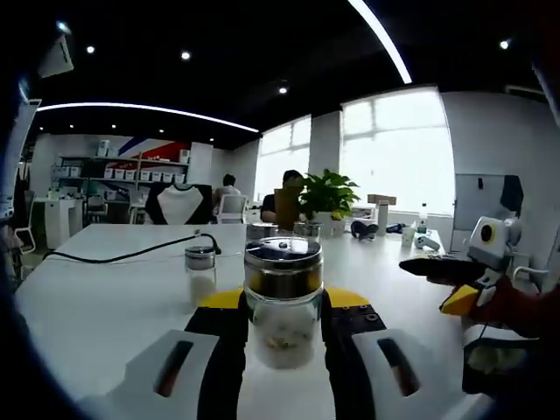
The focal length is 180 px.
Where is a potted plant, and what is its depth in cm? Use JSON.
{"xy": [327, 196], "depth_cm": 95.9}
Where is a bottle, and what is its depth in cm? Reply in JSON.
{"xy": [423, 218], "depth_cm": 89.2}
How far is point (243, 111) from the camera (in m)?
3.491
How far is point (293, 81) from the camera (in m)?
2.435
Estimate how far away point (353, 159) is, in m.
2.582
